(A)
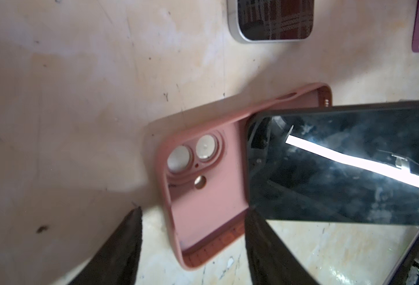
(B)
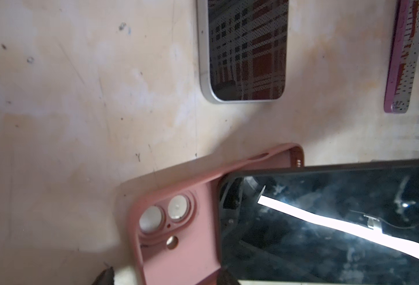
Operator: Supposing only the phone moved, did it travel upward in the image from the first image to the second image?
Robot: no
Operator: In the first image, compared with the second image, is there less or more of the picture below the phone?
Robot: more
